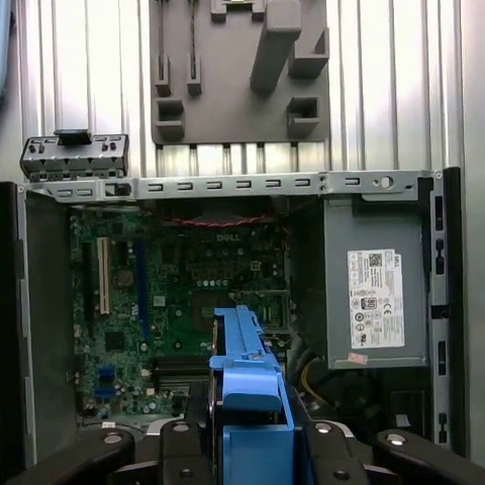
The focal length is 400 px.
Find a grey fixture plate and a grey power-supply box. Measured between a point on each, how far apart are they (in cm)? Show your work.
Grey fixture plate: at (241, 71), depth ~ 46.3 cm
Grey power-supply box: at (376, 293), depth ~ 31.5 cm
Gap in the image plane ~ 26.0 cm
Depth gap = 46.3 - 31.5 = 14.8 cm
Straight-line distance = sqrt(gap in the image plane**2 + depth gap**2) = sqrt(26.0**2 + 14.8**2) = 29.9 cm
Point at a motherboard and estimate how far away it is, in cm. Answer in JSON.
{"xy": [186, 293], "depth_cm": 45.4}
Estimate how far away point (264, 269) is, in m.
0.45
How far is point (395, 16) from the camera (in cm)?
47.2
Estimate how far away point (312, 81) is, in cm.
46.6
